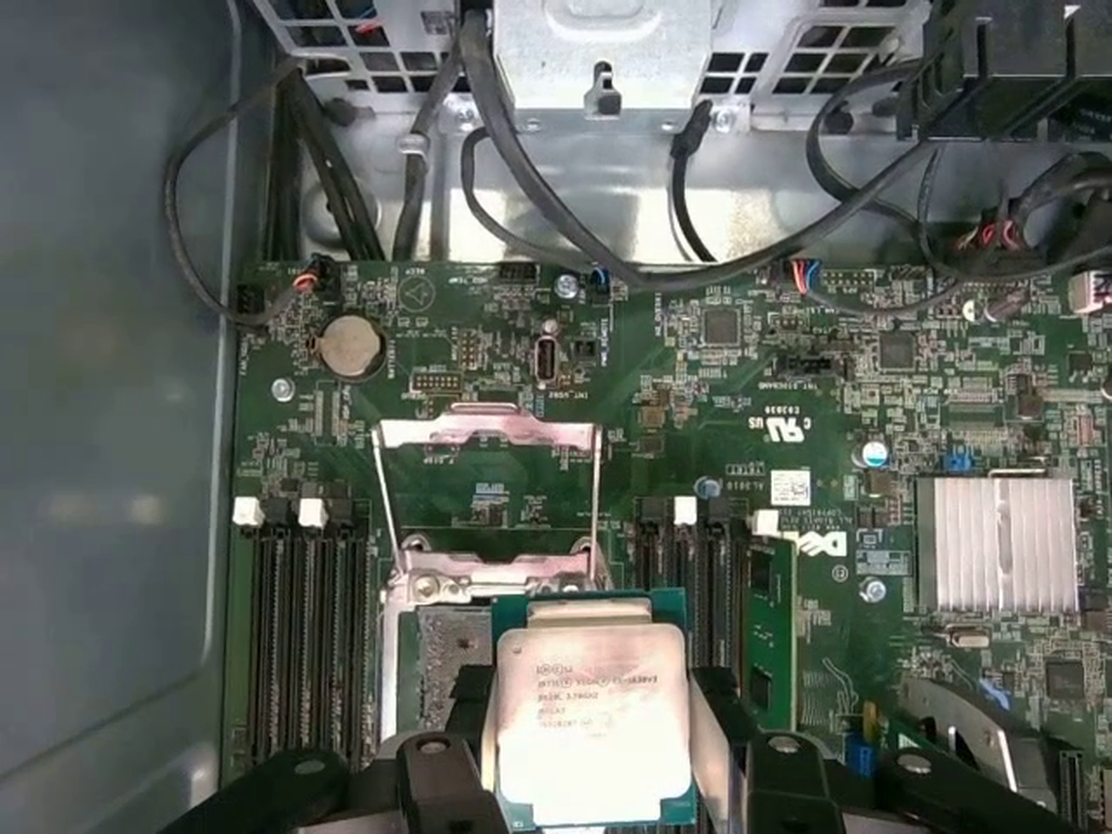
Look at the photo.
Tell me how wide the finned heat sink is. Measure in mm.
47
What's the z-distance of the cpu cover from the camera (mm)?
228
